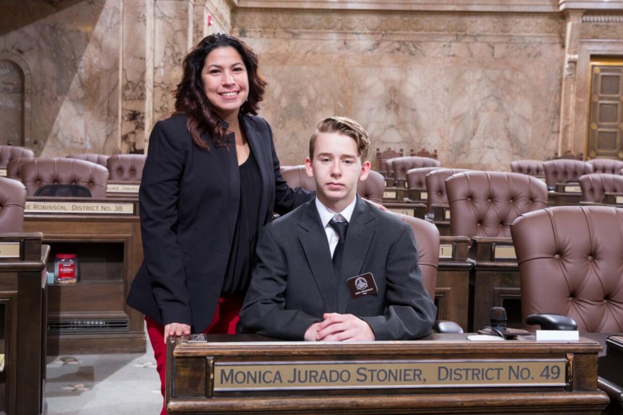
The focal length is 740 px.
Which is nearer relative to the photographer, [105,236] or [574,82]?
[105,236]

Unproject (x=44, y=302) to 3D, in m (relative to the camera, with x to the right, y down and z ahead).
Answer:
(-1.26, 0.45, 3.50)

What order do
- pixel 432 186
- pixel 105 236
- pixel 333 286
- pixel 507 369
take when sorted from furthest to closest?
pixel 432 186, pixel 105 236, pixel 333 286, pixel 507 369

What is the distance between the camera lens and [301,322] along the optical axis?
6.32 feet

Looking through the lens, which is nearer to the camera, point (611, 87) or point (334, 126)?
point (334, 126)

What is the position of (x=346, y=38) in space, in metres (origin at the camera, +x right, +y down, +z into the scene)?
(0.70, -3.41, 14.91)

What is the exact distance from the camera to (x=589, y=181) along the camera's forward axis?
23.7 ft

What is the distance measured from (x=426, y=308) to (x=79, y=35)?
33.3 ft

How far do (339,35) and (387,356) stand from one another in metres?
13.8

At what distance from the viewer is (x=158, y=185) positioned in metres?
2.22

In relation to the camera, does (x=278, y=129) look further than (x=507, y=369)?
Yes

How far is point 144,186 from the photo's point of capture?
2.23 meters

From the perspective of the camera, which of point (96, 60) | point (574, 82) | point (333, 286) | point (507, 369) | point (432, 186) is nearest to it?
point (507, 369)

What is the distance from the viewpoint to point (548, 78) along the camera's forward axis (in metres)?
14.9

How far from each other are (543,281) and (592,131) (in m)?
13.2

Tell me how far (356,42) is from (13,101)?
6.73 meters

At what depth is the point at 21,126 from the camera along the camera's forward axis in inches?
451

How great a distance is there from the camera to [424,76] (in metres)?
14.9

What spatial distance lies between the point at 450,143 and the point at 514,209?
996 centimetres

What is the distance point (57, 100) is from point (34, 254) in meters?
8.51

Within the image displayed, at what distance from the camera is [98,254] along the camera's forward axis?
17.0 feet

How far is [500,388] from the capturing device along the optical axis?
1644mm

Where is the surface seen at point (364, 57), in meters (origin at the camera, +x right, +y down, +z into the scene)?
(1.07, -3.03, 14.94)
